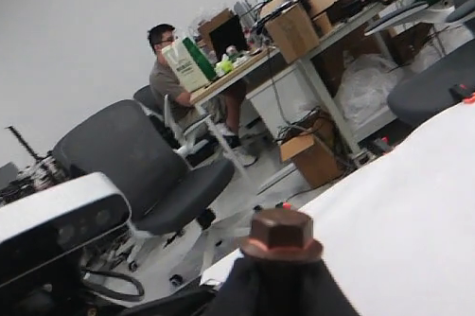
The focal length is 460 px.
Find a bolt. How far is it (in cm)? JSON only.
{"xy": [280, 237], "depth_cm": 10.1}
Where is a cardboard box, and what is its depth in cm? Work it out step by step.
Position in the image: (292, 34)
Endpoints: (281, 13), (306, 52)
Apparent span = √((306 − 281)² + (52 − 13)²) = 46 px
Actual span ≈ 18.5 cm
Distance = focal length × actual span ÷ apparent span = 460 × 18.5 ÷ 46 = 185.0 cm
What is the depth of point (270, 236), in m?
0.10
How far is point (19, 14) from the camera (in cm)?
332.5
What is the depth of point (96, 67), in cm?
343.3
